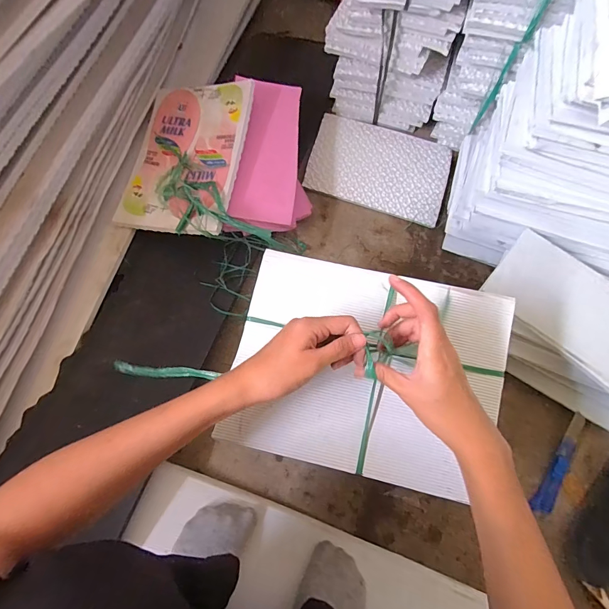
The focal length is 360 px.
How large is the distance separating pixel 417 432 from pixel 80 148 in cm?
61.5

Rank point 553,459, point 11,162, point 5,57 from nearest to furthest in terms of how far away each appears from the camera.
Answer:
point 5,57
point 11,162
point 553,459

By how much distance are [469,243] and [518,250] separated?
4.18 inches

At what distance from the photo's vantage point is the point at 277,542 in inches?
20.21

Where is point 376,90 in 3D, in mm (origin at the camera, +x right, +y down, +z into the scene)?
(135, -402, 678)

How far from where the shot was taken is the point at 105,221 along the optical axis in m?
0.603

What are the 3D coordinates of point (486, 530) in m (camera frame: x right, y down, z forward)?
(0.142, 0.176, 0.281)

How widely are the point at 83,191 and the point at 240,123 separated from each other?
27.3cm

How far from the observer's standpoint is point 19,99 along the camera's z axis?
510 millimetres

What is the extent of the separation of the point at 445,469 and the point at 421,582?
0.939ft

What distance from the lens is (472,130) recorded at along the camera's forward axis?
0.684 meters

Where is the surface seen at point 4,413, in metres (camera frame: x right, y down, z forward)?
(-0.428, 0.155, 0.514)

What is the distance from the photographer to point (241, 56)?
0.769 m

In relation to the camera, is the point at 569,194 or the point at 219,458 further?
the point at 219,458

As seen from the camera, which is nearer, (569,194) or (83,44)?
(569,194)

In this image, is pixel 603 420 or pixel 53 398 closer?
pixel 53 398

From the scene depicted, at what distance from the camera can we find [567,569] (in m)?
0.539

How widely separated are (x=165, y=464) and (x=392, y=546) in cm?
36.1

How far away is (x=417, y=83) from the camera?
0.647m

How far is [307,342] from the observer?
29.9cm

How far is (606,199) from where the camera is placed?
1.584 feet

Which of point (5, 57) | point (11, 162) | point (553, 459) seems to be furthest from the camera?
point (553, 459)

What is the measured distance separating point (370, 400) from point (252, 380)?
13.3cm
